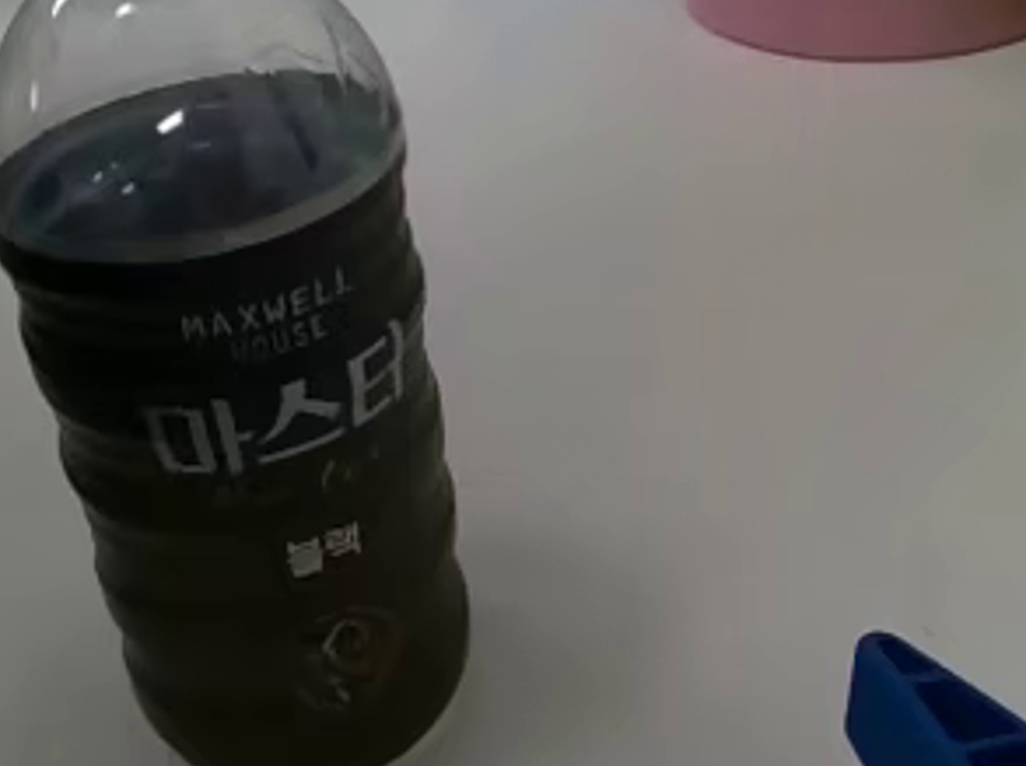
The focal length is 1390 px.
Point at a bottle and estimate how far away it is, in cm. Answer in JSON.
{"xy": [194, 201], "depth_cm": 19.5}
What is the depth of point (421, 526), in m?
0.243
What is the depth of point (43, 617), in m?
0.313
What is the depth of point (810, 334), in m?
0.366
